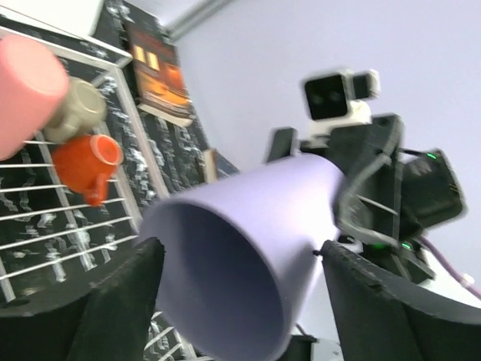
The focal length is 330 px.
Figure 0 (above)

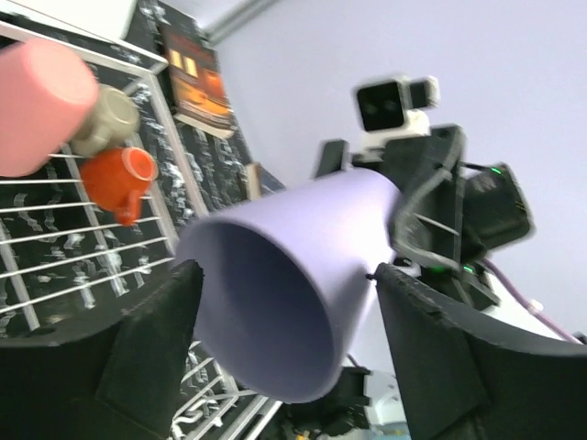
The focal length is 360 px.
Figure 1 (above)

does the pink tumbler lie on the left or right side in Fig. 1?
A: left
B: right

A

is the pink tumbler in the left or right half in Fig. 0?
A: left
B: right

A

